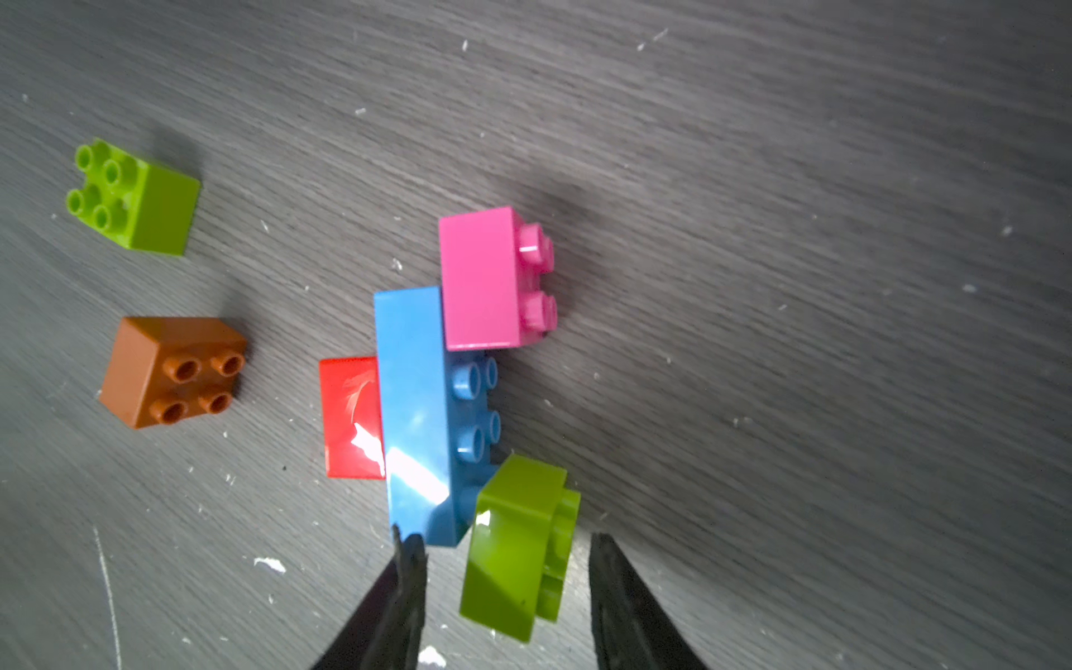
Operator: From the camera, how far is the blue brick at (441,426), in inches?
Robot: Approx. 3.6 inches
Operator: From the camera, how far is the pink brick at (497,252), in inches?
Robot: Approx. 3.5 inches
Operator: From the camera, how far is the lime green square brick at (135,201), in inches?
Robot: Approx. 5.5 inches
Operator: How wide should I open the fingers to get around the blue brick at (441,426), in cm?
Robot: Approx. 3.2 centimetres
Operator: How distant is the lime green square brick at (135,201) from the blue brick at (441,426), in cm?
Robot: Approx. 14.9 centimetres
